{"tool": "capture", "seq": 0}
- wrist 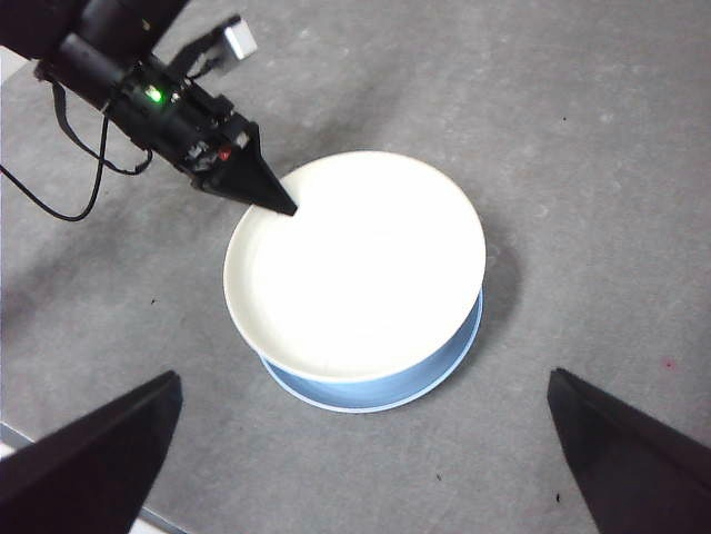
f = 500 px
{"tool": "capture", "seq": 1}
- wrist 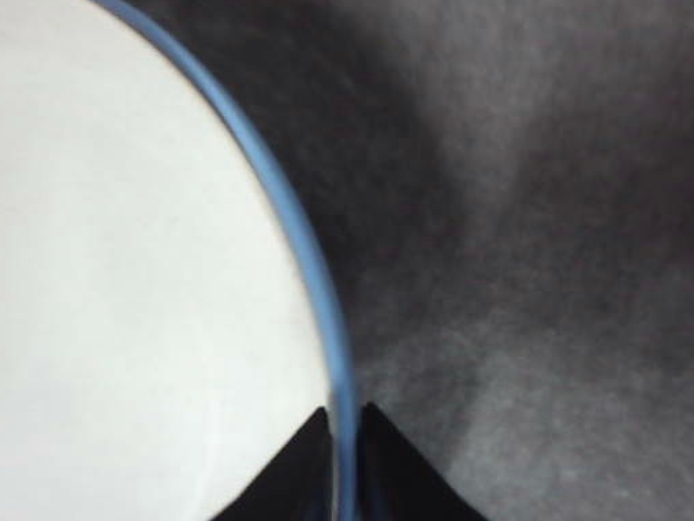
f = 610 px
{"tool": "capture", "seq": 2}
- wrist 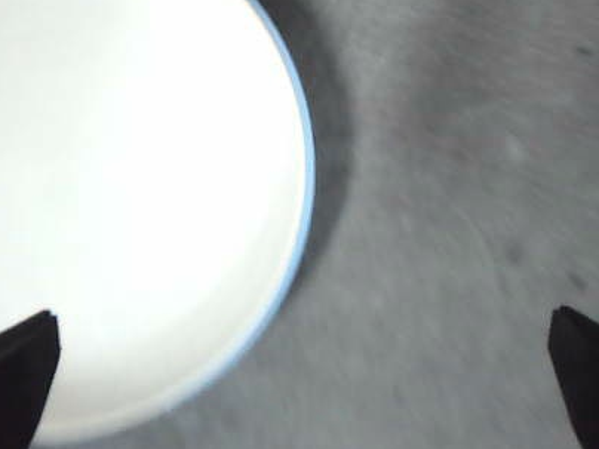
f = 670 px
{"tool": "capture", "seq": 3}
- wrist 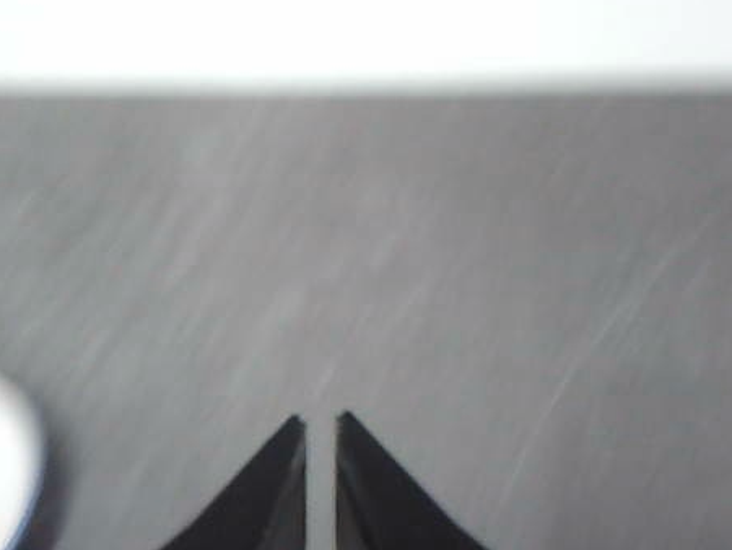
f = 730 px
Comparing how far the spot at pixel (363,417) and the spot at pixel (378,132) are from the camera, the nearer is the spot at pixel (363,417).
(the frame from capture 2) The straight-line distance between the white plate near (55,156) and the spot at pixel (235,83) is 3.2 inches.
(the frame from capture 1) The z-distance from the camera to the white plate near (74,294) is 6.3 inches.
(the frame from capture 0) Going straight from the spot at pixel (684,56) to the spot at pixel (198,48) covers 20.2 inches.
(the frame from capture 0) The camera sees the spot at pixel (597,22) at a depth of 23.8 inches.
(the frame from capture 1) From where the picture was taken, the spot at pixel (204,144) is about 5.4 inches away.
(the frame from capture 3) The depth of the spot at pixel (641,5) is 28.2 inches.
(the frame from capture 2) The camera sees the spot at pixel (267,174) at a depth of 9.8 inches.
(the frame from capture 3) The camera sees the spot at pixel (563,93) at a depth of 30.8 inches.
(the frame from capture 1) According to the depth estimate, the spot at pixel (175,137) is 5.5 inches from the camera.
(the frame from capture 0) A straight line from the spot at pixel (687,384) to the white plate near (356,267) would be 10.2 inches long.
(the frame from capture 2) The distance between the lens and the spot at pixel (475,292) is 10.2 inches.
